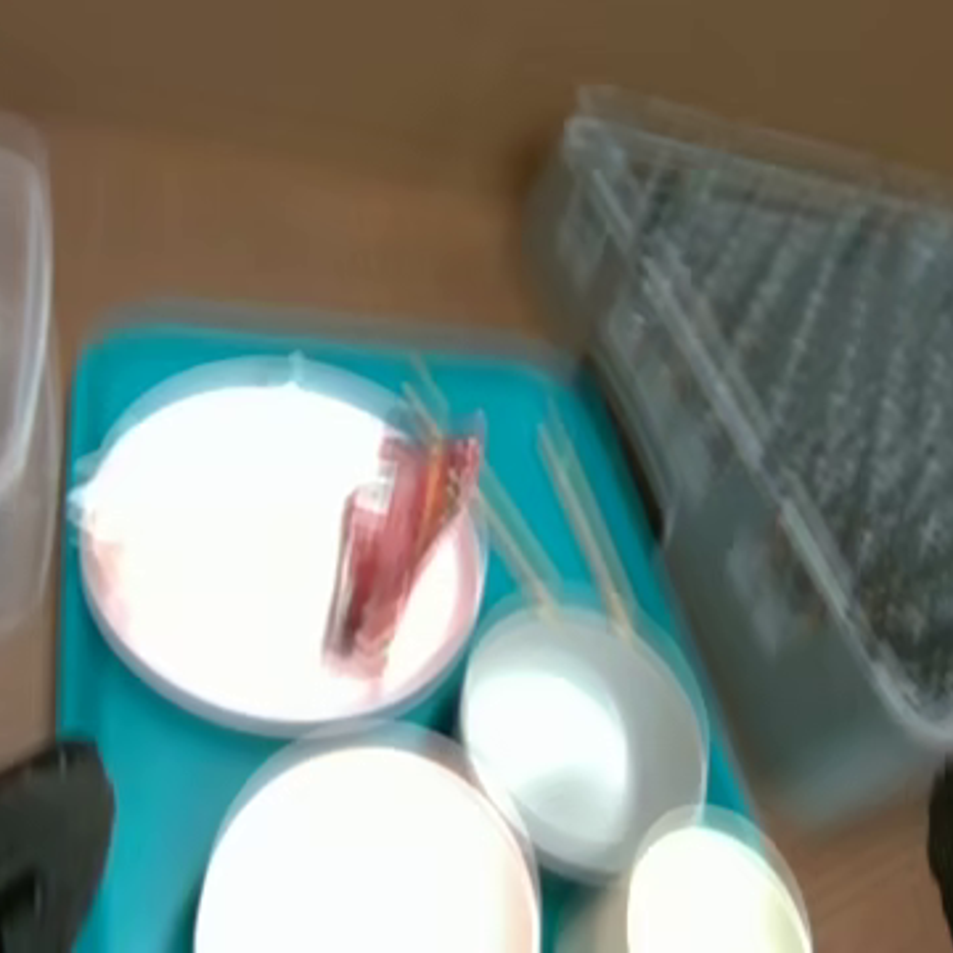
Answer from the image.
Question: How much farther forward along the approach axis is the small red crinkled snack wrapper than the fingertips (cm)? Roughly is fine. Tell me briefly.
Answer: 32 centimeters from the fingertips.

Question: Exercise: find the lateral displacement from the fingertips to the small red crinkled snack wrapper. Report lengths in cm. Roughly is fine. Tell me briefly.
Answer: Approximately 6 centimeters to the left.

